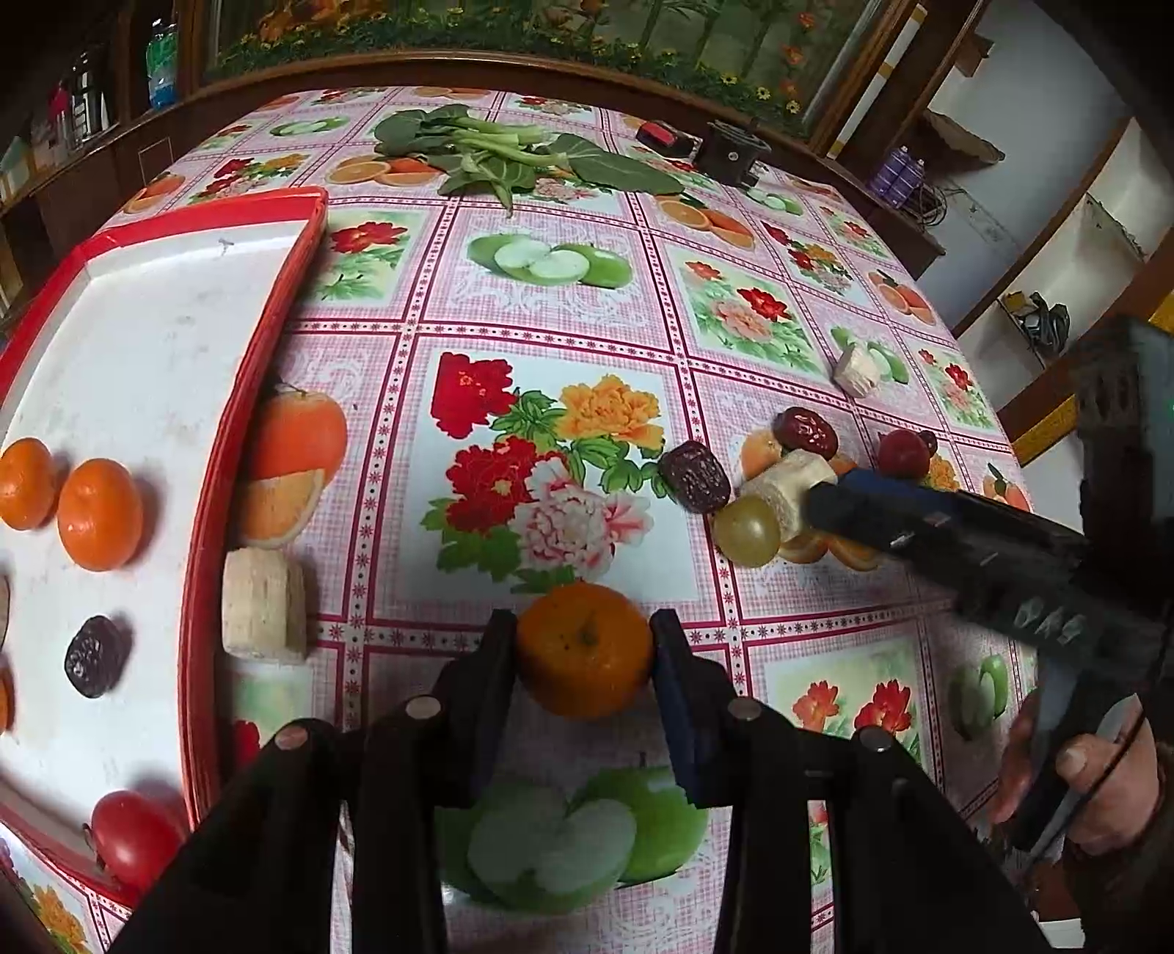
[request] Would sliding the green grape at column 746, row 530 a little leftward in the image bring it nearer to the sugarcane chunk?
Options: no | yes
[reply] yes
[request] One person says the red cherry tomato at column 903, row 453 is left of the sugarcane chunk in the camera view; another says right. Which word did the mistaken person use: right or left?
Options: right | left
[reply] left
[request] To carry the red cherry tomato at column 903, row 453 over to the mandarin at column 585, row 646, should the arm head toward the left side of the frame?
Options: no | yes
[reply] yes
